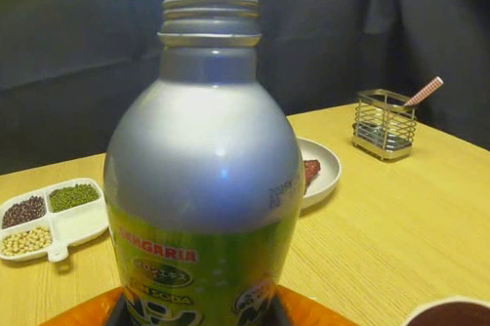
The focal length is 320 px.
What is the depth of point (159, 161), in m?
0.079
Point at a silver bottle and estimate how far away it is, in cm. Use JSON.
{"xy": [205, 161], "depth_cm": 7.7}
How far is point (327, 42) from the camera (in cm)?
73.4
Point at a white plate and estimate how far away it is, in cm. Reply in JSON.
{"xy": [313, 151], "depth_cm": 44.0}
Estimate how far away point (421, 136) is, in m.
0.497
